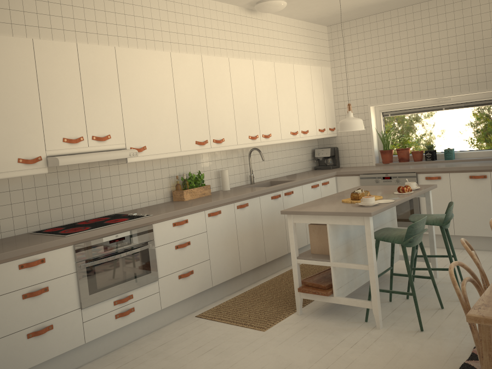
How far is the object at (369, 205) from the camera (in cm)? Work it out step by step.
Edges: (358, 204), (378, 203)
True size ≈ 15.9 cm
Apparent size = √((378 - 358)² + (204 - 203)²) = 20 px
Focal length ≈ 490 px
Distance = focal length · true size / apparent size = 490 · 15.9 / 20 = 389.6 cm
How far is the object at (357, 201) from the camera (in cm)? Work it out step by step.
Edges: (341, 201), (382, 197)
True size ≈ 34.0 cm
Apparent size = √((382 - 341)² + (201 - 197)²) = 41 px
Distance = focal length · true size / apparent size = 490 · 34.0 / 41 = 406.3 cm
